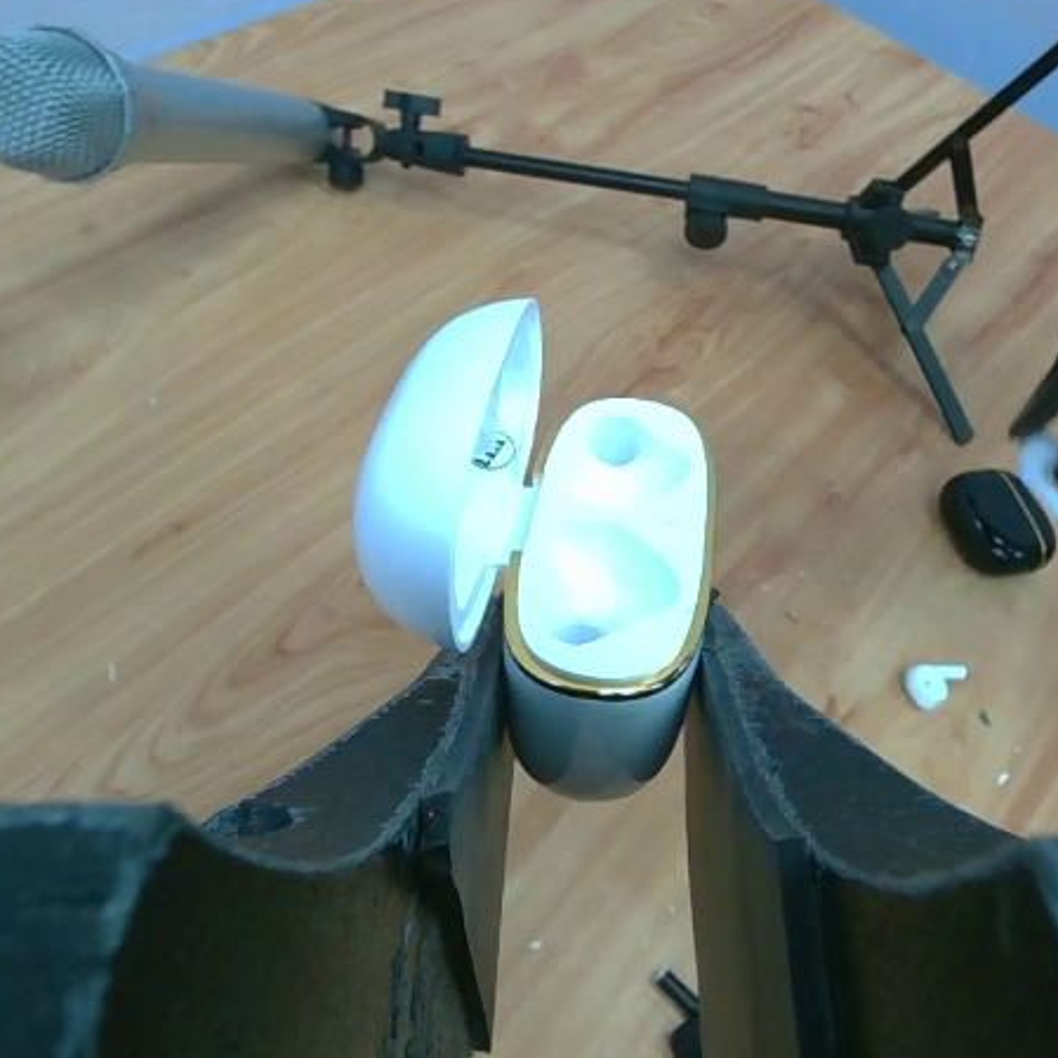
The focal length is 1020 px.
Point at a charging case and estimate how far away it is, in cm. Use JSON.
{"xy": [599, 533], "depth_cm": 11.9}
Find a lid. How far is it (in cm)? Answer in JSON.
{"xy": [439, 503], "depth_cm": 10.2}
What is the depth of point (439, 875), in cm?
6.9
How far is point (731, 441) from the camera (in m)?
0.479
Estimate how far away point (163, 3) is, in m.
0.555
